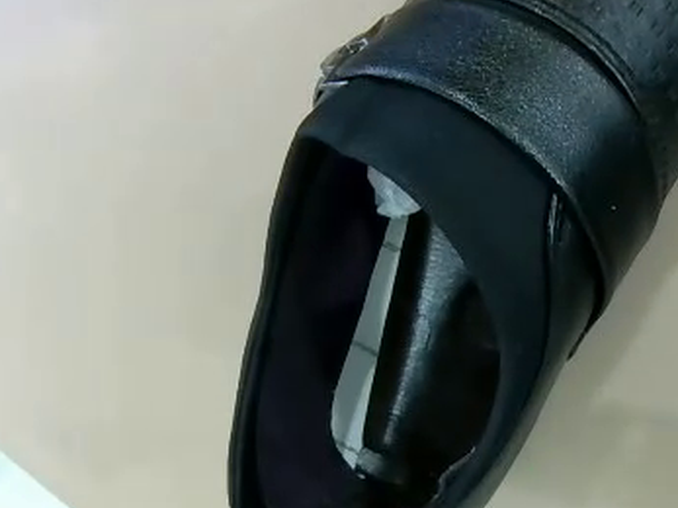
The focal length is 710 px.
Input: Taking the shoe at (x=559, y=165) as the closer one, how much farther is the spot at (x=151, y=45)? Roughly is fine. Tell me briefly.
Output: In this image, the spot at (x=151, y=45) is behind the shoe at (x=559, y=165) by roughly 172 millimetres.
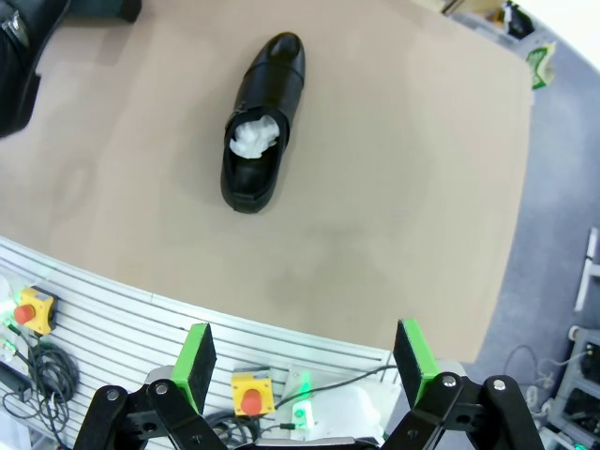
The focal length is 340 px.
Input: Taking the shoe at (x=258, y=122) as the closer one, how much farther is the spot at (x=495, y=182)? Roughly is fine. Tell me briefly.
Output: In this image, the spot at (x=495, y=182) is behind the shoe at (x=258, y=122) by roughly 101 millimetres.
